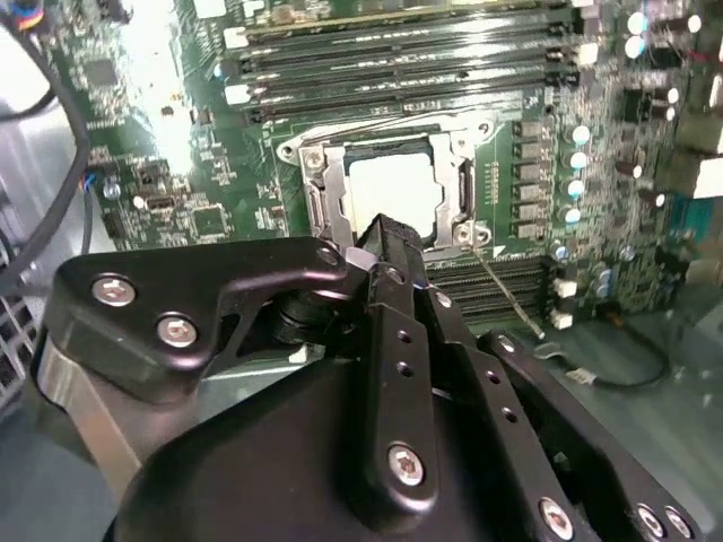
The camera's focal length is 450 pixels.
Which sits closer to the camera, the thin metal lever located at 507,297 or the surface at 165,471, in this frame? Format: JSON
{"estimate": "surface at 165,471"}

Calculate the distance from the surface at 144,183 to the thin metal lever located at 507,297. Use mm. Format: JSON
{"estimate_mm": 203}

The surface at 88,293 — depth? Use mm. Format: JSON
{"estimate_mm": 69}

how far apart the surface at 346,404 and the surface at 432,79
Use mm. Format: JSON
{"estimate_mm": 170}

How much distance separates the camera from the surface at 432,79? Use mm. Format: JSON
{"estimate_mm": 205}

